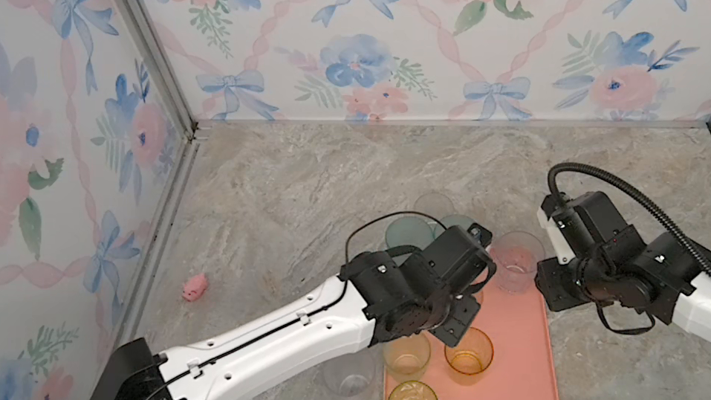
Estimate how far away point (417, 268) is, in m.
0.597
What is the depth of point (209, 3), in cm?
106.0
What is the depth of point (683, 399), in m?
0.866
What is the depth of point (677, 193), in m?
1.132
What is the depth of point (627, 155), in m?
1.202
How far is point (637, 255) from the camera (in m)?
0.572
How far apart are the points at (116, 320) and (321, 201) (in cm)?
42.1
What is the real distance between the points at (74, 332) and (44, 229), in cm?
18.8
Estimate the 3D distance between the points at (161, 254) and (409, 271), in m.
0.661
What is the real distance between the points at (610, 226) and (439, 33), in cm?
63.5
